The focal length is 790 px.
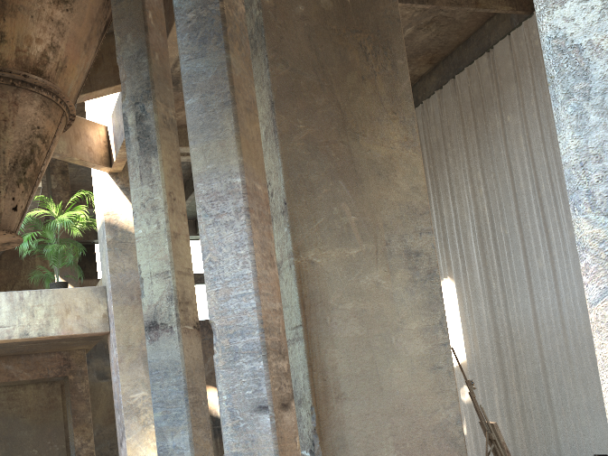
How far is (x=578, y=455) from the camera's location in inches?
577

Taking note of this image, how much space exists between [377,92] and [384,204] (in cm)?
82

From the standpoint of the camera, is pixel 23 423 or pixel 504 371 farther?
pixel 23 423

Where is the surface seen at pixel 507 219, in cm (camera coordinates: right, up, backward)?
(413, 14, -1652)

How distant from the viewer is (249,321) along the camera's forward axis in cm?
425

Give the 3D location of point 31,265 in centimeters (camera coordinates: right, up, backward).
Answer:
(-947, -130, -2715)

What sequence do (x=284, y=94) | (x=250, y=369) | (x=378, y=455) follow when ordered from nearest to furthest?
(x=250, y=369), (x=378, y=455), (x=284, y=94)

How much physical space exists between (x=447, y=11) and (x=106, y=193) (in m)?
8.45

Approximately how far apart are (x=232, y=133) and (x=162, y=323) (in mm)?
2082

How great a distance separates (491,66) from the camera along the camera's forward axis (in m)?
17.0

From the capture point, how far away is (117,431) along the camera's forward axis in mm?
11625

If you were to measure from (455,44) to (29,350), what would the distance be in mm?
11633

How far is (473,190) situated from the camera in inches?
694

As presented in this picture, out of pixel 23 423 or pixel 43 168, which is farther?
pixel 23 423

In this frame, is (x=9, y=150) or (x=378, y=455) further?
(x=9, y=150)

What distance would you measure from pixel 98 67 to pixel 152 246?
3.91 metres

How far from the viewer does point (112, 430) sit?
88.5 ft

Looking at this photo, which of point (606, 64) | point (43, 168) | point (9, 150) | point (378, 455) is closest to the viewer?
point (606, 64)

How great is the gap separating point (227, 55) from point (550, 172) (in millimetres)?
11946

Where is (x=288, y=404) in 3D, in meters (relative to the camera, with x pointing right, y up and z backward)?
(-0.08, -0.98, -4.31)

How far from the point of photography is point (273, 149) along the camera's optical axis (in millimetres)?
5491

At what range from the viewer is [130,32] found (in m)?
6.53

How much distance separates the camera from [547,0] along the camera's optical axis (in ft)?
6.19
